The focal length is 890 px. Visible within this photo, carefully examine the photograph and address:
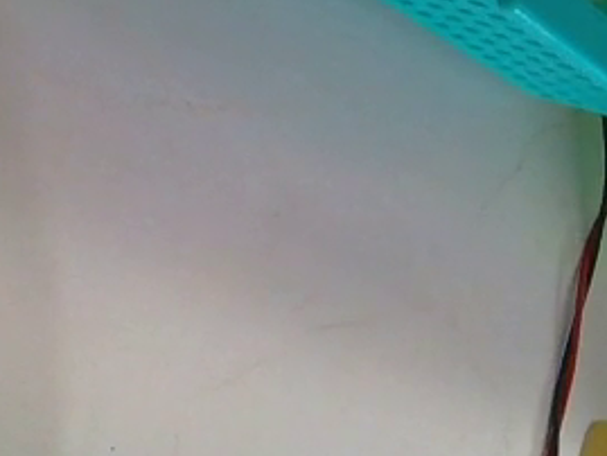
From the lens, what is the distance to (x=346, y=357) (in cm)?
33.0

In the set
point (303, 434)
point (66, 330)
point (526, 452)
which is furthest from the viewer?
point (526, 452)

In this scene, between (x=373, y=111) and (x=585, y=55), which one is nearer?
(x=585, y=55)

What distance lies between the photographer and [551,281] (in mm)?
421

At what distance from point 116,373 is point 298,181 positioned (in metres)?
0.091

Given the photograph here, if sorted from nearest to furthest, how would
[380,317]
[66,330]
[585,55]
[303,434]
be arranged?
[585,55]
[66,330]
[303,434]
[380,317]

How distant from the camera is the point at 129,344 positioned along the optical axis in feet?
0.869

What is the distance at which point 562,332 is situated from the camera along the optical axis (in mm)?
429

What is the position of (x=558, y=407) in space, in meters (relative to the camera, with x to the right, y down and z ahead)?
(0.117, 0.082, 0.429)

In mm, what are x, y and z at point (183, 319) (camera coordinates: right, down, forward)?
(-37, 28, 278)

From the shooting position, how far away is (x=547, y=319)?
420 mm

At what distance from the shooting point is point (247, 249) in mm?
293

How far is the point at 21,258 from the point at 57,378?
3.6 centimetres

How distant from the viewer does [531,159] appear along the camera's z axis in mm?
404

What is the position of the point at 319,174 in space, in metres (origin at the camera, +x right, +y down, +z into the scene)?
(0.005, -0.019, 0.313)

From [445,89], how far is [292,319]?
11.7 cm

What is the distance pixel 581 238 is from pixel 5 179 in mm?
294

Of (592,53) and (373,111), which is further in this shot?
(373,111)

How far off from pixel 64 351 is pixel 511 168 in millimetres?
221

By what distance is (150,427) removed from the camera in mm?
272

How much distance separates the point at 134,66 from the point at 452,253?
16.6 centimetres

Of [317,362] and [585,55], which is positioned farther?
[317,362]

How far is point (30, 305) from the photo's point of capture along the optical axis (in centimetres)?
24.1
